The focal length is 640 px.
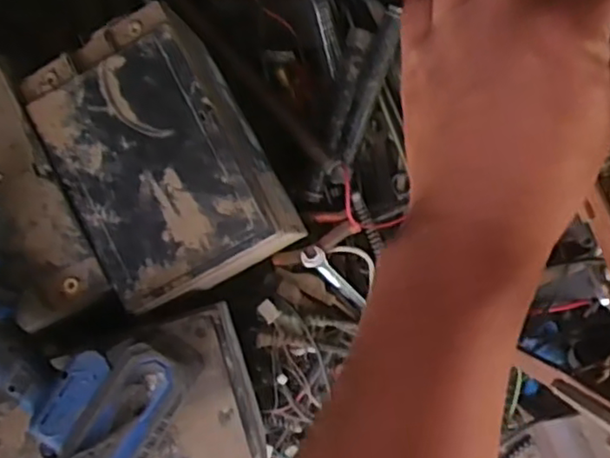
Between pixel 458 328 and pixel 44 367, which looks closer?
pixel 458 328

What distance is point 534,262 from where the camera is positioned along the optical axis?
0.721 feet

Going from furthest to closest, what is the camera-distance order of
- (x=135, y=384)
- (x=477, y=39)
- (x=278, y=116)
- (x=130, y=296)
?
1. (x=278, y=116)
2. (x=130, y=296)
3. (x=135, y=384)
4. (x=477, y=39)

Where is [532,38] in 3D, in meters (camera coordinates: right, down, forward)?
(0.077, -0.064, 0.215)

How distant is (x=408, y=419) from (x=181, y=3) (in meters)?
0.57

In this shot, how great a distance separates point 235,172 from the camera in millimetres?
505

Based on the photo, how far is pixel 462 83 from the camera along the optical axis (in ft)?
0.76

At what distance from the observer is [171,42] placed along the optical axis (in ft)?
1.69

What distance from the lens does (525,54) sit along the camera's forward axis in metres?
0.22

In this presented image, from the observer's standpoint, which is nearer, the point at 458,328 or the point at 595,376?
the point at 458,328

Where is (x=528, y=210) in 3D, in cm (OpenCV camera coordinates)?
(7.6, -0.6, 21.8)

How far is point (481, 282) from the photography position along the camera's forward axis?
0.21 m

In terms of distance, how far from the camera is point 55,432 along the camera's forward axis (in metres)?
0.46

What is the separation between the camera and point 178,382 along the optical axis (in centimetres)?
44.9

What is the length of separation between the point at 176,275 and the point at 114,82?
0.544ft

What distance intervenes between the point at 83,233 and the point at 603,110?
417mm

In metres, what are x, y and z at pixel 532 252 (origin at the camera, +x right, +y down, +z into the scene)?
(0.078, 0.008, 0.219)

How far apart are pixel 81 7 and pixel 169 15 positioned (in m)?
0.22

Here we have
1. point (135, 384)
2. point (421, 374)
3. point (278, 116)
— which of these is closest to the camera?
point (421, 374)

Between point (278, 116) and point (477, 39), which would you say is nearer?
point (477, 39)

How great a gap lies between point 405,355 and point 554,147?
88 mm

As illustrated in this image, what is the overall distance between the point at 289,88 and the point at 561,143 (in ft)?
1.56

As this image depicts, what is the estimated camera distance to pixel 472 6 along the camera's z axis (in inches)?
9.23
